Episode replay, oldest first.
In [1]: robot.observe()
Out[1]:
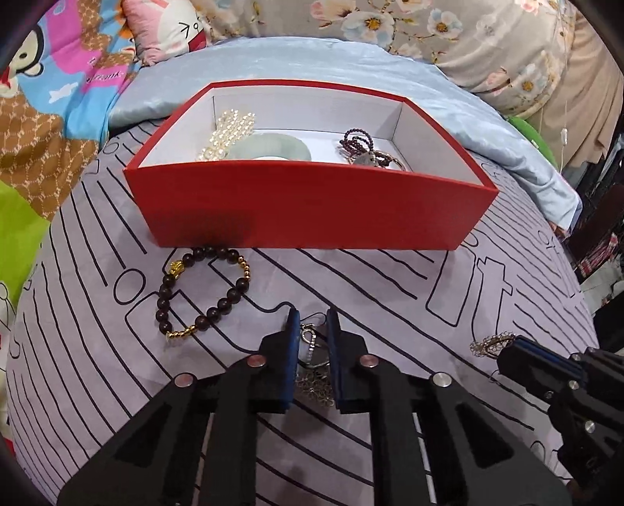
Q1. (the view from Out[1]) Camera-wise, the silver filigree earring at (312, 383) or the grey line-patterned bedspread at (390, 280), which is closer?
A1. silver filigree earring

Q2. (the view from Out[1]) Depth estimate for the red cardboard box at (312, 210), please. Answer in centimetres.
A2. 12.8

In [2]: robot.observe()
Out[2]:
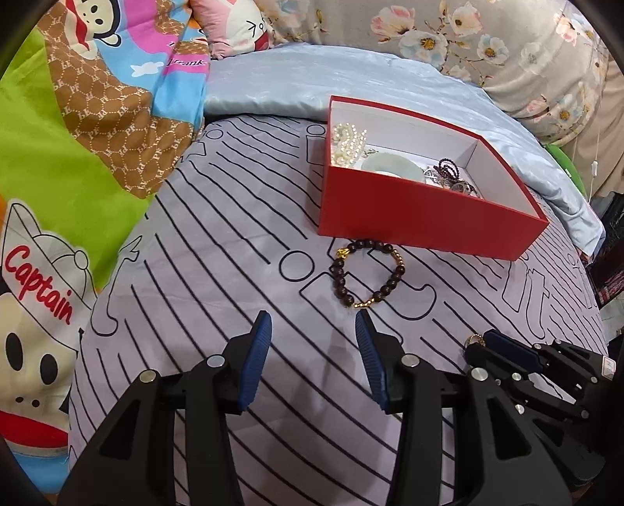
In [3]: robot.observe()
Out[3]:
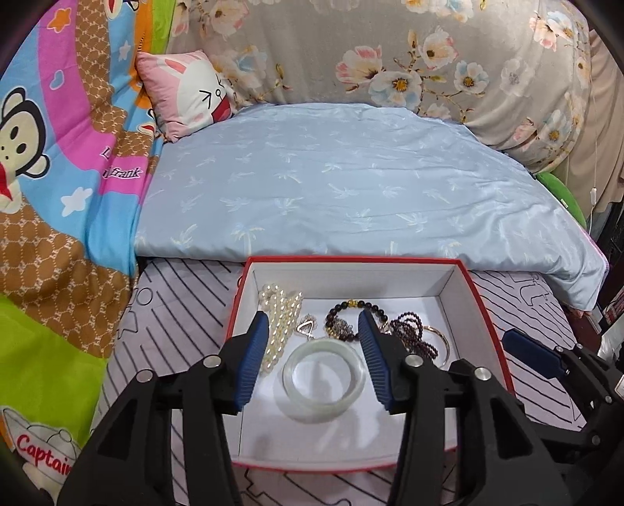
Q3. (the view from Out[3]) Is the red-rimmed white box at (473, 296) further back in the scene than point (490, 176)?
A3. no

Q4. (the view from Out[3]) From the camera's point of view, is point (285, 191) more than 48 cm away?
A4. no

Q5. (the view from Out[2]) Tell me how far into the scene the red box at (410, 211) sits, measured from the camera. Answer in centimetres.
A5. 16.3

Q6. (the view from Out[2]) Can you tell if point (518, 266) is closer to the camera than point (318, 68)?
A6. yes

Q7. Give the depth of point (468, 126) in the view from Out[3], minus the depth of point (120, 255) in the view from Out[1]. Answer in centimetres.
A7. 65.8

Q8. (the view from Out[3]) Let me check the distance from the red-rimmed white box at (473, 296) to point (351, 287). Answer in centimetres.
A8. 13.4

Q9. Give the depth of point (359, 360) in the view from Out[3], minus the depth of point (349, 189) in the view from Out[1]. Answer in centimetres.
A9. 8.1

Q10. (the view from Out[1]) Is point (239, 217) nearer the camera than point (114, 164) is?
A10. yes

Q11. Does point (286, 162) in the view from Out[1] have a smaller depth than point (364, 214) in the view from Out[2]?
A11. yes

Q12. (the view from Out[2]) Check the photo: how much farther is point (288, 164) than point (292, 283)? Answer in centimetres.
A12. 8.4

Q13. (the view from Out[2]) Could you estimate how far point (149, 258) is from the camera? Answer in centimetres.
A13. 15.8

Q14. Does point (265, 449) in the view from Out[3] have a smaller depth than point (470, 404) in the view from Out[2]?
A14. no

